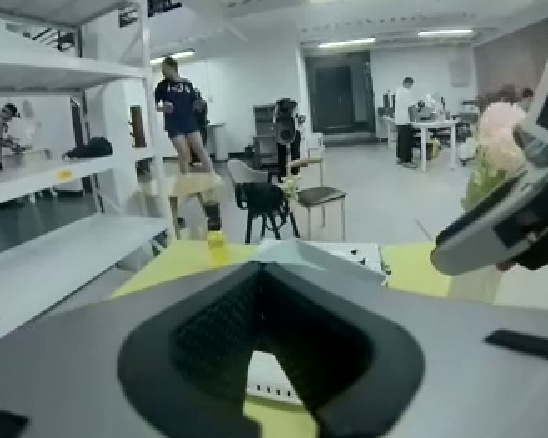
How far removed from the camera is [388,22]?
3768 millimetres

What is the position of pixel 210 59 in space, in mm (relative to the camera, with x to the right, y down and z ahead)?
(-1227, -3057, 4102)

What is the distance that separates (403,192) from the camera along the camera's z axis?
3074 mm

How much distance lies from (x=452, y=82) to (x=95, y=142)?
6.41 m

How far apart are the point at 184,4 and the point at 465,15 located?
18.026ft

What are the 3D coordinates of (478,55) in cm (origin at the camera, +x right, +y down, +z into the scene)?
(478.9, -327.1, 405.6)

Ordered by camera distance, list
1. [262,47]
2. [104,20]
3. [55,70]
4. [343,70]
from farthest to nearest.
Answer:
1. [343,70]
2. [262,47]
3. [104,20]
4. [55,70]

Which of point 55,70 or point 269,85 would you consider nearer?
point 55,70

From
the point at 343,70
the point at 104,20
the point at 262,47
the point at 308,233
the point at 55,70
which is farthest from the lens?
the point at 343,70

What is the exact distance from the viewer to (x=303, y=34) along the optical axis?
13.259ft

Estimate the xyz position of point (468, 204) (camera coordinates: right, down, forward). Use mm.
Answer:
(250, -5, 290)

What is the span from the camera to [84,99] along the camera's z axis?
1.24 metres

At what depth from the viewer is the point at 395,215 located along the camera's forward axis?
8.372 feet

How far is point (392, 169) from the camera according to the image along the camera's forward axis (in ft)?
13.29

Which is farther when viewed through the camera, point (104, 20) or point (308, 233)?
point (308, 233)

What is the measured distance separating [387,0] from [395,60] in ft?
5.08

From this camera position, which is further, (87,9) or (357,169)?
(357,169)

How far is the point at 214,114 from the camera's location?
4590 mm

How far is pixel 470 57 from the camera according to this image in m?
4.08

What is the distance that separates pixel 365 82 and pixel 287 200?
4.12m

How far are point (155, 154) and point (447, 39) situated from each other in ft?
20.48

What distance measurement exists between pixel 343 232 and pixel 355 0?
142.83 inches

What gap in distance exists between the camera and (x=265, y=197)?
1778 millimetres
